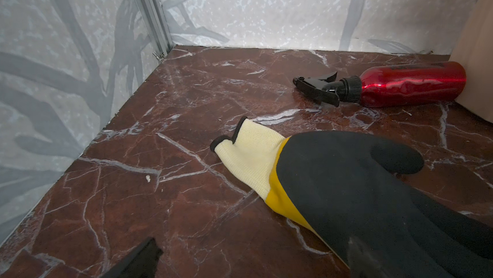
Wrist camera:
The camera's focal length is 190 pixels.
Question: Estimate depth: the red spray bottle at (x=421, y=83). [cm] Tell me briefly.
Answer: Around 23.4 centimeters.

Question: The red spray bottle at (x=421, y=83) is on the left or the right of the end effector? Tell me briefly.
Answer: My answer: right.

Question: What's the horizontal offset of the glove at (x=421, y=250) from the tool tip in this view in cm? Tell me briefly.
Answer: 11.4 centimeters to the right.

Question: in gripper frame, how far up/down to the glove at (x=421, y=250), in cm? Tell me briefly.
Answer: Move 3.4 centimeters down.

